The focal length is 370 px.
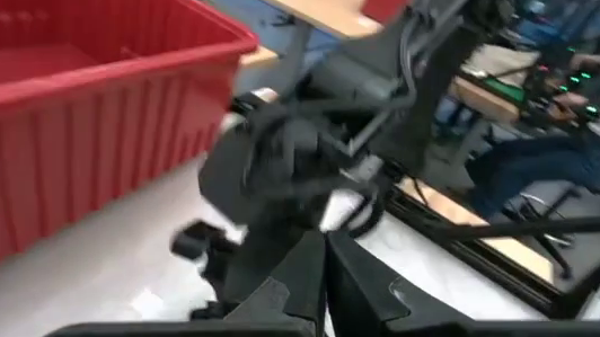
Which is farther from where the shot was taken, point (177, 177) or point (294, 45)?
point (294, 45)

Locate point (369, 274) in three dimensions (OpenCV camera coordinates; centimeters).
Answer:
(1.4, 2.2, 7.5)

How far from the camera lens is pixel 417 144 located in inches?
24.95

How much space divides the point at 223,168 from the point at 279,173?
0.04 metres

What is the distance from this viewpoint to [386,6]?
2.39 metres

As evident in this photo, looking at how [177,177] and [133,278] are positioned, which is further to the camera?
[177,177]

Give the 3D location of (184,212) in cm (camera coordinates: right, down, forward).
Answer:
(-17.1, 6.5, 53.2)

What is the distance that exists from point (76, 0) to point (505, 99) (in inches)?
80.62

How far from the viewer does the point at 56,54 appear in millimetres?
688

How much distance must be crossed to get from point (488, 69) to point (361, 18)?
84.4 centimetres

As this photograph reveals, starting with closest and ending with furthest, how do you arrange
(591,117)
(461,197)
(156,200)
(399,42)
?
(399,42) → (156,200) → (591,117) → (461,197)

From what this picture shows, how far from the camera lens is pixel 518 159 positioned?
2335 mm

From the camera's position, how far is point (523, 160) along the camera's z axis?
227.6 centimetres

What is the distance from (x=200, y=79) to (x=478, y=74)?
2079 millimetres

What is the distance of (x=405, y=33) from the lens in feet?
1.03

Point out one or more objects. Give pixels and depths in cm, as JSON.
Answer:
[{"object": "person", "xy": [591, 136], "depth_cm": 193.8}]

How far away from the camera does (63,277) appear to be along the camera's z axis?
0.39 metres

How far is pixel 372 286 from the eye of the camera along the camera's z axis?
0.07 m
